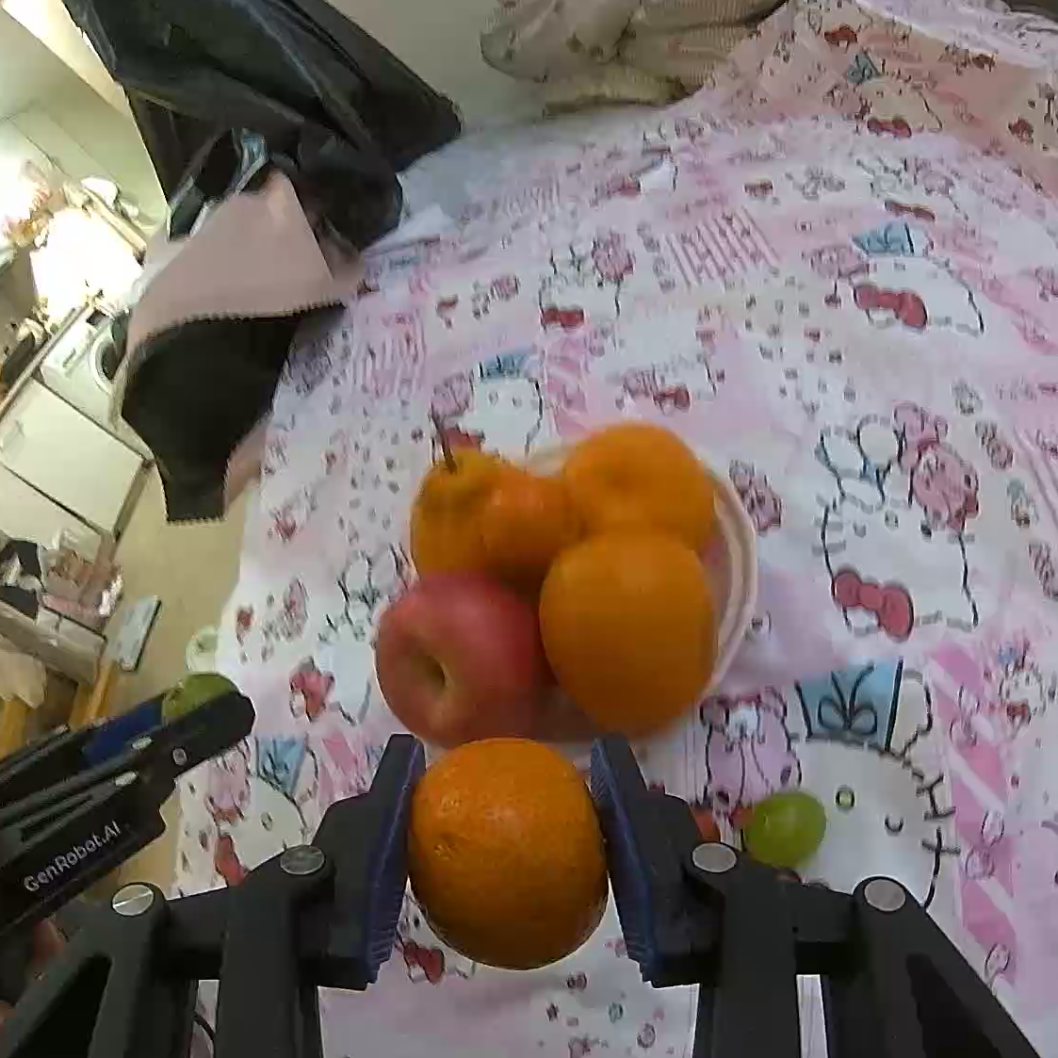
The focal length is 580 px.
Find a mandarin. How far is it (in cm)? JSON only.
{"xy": [632, 477], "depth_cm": 25.5}
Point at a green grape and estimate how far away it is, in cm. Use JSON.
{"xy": [784, 830], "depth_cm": 19.3}
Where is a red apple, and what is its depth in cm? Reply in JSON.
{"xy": [460, 659], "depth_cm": 22.8}
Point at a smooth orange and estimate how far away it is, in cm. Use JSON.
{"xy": [507, 847], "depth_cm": 8.7}
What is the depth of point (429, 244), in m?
0.674
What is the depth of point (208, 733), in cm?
17.7
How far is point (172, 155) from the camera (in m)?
0.747
